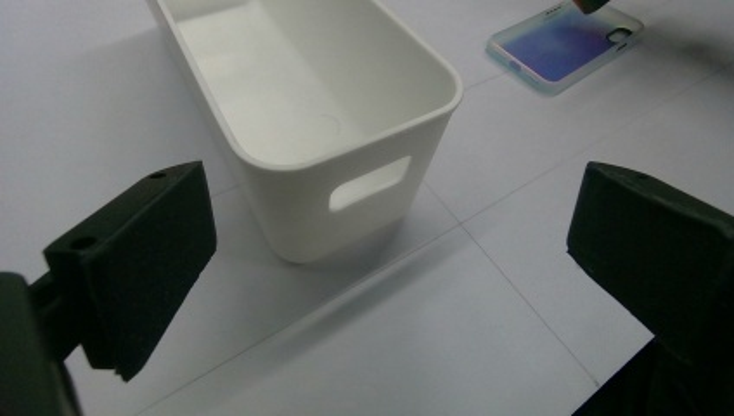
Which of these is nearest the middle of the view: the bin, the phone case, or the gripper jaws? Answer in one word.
Bin
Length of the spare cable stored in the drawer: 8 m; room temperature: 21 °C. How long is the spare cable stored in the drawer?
8 m
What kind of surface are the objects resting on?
They are resting on a pale, flat surface with thin lines across it.
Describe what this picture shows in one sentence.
Two dark gripper jaws frame a white plastic bin with a handle slot, with a blue-purple phone case or phone lying behind it on a pale surface.
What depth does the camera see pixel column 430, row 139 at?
159 mm
